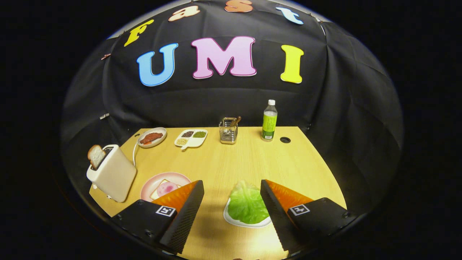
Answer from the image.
Q: Please work out how wide the metal utensil holder is. Give it in centimeters.
A: It's about 8 centimeters across.
Q: Of the small white tray and the table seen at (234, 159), which lies nearer to the camera?
A: The small white tray, it seems.
Q: Which is nearest the camera out of the bread slice and the green-labelled bottle?
A: Should be the bread slice.
